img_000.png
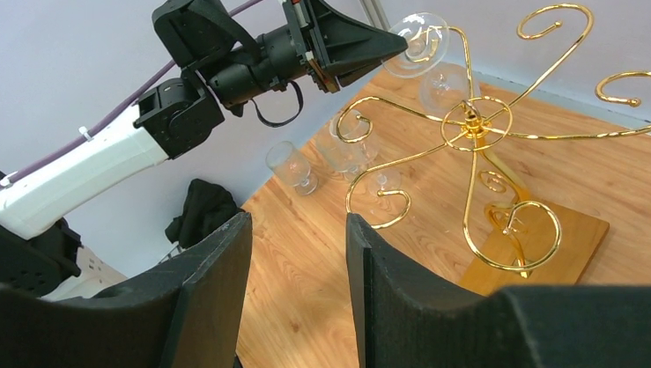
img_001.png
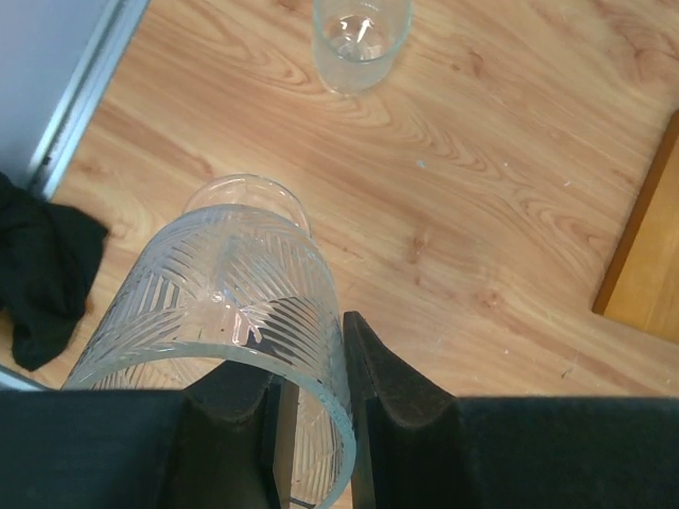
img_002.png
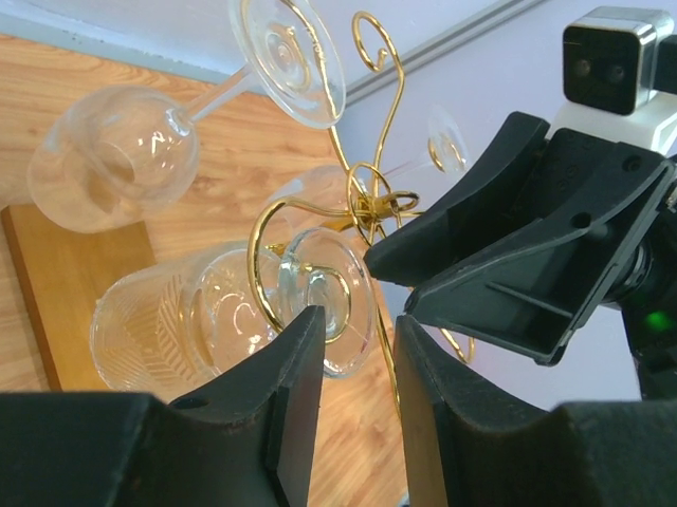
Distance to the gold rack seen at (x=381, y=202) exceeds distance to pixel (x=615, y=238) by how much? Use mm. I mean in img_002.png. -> 68mm
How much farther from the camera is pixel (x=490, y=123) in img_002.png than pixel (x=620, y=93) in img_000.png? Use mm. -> 214mm
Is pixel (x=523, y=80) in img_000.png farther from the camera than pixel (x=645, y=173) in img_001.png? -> yes
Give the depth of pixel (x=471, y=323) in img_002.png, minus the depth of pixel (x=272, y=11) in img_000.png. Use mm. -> -593mm
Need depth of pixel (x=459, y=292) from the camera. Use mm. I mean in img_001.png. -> 449mm
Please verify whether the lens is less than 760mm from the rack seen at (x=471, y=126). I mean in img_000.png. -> yes
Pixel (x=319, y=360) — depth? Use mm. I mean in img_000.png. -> 604mm
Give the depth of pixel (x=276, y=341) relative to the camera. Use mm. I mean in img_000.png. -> 658mm
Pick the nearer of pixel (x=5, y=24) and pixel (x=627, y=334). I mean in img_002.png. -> pixel (x=627, y=334)
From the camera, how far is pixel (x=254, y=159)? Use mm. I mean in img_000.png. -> 930mm
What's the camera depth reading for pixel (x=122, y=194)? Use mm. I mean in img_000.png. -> 794mm
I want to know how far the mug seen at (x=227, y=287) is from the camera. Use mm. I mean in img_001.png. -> 106mm
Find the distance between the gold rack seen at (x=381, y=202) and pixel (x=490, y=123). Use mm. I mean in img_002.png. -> 632mm
